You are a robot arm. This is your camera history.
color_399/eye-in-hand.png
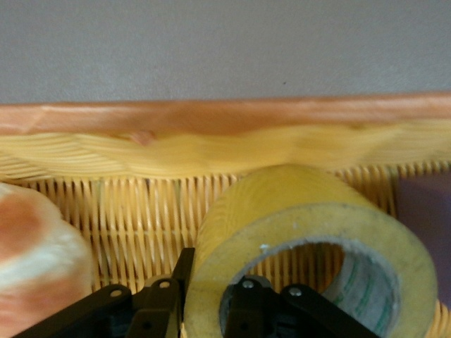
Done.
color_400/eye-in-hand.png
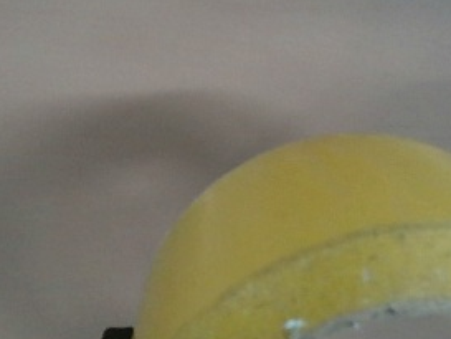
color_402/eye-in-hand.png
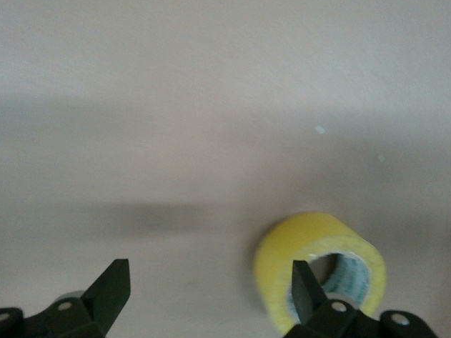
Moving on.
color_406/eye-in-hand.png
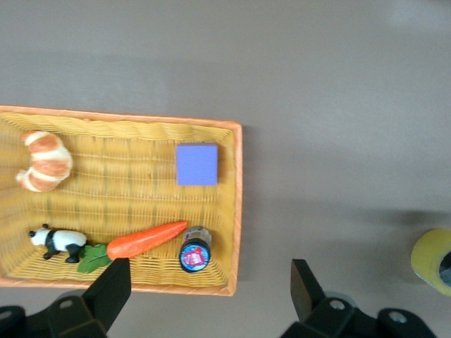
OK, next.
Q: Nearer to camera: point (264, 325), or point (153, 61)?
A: point (153, 61)
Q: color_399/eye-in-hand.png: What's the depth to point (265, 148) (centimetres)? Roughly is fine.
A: 14
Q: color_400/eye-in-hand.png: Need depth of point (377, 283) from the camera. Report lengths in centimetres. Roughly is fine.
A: 11
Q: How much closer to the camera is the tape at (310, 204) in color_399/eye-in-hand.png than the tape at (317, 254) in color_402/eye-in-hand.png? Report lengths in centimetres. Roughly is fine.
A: 11
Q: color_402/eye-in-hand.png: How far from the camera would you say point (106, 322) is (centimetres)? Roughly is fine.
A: 12
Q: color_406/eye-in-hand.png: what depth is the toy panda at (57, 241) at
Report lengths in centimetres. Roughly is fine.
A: 46
